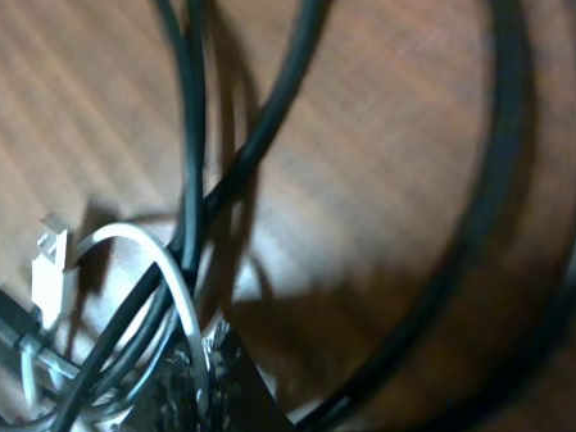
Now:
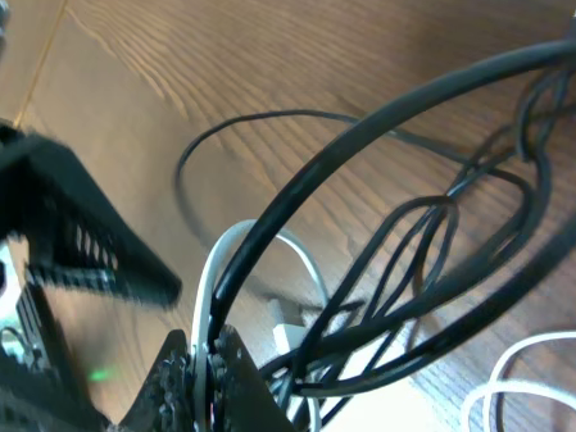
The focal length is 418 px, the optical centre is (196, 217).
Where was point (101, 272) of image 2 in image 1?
moved
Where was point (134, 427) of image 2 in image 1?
on the gripper
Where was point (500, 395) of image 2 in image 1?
out of view
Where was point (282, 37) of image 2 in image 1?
out of view
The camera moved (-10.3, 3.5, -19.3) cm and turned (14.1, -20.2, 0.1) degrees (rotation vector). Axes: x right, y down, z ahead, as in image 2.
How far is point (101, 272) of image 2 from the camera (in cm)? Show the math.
Same point in image 1: it moved, so can't triangulate
Depth by eye ≈ 17.3 cm
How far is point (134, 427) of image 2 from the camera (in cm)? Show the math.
Same point in image 1: it moves with the camera, so can't triangulate
Depth by eye ≈ 5.7 cm
